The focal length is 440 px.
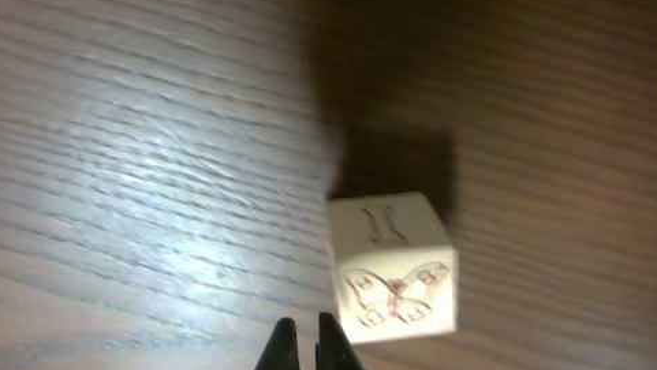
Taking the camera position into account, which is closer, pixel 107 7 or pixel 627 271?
pixel 107 7

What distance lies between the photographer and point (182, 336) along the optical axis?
0.499 feet

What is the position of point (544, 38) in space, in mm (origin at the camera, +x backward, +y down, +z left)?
(-121, -39, -57)

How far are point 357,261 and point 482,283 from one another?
0.065 m

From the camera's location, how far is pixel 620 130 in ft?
0.440

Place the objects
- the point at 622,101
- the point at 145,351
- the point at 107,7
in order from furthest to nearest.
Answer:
the point at 145,351 > the point at 622,101 > the point at 107,7

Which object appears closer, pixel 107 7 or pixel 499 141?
pixel 107 7

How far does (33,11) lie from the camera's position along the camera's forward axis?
0.106 meters

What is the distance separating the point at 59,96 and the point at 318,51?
71 mm

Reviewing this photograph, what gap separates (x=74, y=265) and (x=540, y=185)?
14.8cm

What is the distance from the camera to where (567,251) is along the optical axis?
0.494 ft

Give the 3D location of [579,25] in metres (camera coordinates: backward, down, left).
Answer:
(-0.121, -0.042, -0.065)

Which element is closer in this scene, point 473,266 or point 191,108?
point 191,108

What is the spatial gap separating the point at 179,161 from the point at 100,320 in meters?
0.068

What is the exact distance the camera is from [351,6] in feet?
0.371

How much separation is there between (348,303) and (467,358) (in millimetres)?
80

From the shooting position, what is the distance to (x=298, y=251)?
141 mm

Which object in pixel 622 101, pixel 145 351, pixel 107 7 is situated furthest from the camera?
pixel 145 351

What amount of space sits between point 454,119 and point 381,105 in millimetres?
21

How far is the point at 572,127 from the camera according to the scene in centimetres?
13.3

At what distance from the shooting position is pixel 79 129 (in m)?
0.119

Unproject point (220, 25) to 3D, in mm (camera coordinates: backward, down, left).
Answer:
(-112, -41, 28)

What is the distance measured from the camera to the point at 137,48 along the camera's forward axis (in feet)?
0.366
